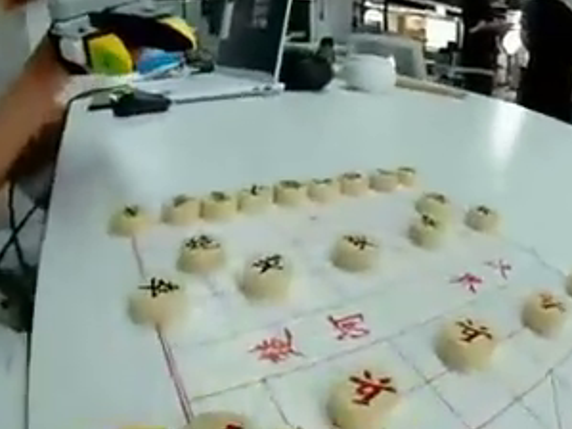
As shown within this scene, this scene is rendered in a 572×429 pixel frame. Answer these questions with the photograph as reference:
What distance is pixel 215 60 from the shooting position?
1051 millimetres

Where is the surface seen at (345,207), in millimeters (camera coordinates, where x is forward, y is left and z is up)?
(304, -45, 5)

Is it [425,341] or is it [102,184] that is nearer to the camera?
[425,341]

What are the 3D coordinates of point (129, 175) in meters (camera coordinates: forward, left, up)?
(0.362, 0.146, 0.039)

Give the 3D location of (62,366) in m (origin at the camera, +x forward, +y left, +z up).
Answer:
(0.144, 0.093, -0.064)

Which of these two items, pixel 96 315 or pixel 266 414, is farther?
pixel 96 315

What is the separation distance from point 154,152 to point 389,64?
702 millimetres

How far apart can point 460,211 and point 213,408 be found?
0.255 meters

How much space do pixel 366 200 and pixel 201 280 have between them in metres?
0.161

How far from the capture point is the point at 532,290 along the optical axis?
0.212 m

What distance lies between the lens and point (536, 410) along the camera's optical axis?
132 millimetres

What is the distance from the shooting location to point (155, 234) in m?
0.253

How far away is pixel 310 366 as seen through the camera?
157mm

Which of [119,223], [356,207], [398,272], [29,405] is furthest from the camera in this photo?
[356,207]

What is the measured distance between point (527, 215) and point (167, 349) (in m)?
0.311

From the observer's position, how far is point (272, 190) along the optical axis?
0.300 metres

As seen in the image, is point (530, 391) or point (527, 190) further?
point (527, 190)

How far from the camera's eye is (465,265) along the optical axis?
0.235 m

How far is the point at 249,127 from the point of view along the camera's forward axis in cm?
54.4

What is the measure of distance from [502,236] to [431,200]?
62 mm

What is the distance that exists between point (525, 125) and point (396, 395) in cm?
81.3

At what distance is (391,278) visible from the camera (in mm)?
220

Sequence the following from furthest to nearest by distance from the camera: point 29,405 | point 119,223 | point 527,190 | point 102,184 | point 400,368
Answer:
point 527,190, point 102,184, point 119,223, point 400,368, point 29,405
